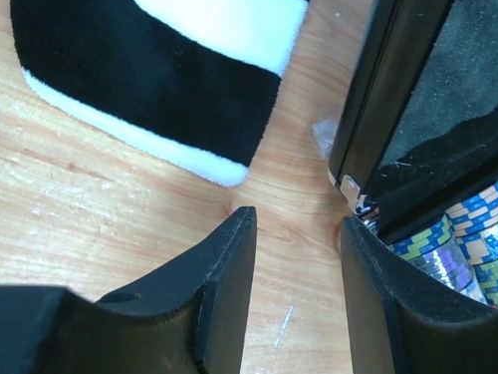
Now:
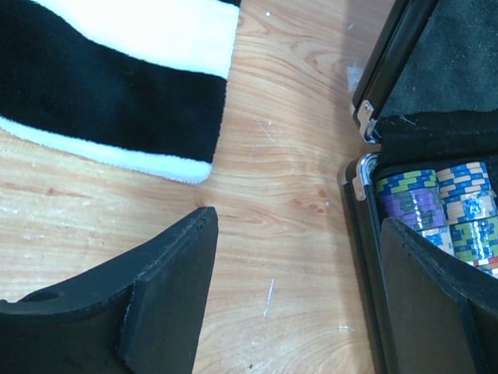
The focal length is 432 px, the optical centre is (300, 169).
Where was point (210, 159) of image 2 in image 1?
[248, 162]
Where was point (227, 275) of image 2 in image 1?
hidden
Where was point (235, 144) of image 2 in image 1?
[277, 149]
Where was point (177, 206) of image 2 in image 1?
[202, 207]
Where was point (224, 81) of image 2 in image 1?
[278, 79]
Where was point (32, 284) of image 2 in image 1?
[32, 264]
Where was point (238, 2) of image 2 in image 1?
out of view
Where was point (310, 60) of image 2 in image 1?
hidden
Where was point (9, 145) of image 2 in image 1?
[37, 108]
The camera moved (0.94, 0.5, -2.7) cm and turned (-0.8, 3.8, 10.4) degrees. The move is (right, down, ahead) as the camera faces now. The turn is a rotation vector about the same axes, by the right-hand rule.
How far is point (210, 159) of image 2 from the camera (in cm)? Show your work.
In image 1: (248, 162)
Lens distortion: small
With the camera's turn undone = (248, 162) rotated by (0.8, -3.8, -10.4) degrees = (218, 168)
Disparity in y = 168 − 159 = 9 px, too small to triangulate
Estimated depth ≈ 23.9 cm
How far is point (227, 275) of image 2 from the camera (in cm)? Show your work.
In image 1: hidden, so can't triangulate
Estimated depth ≈ 24.4 cm
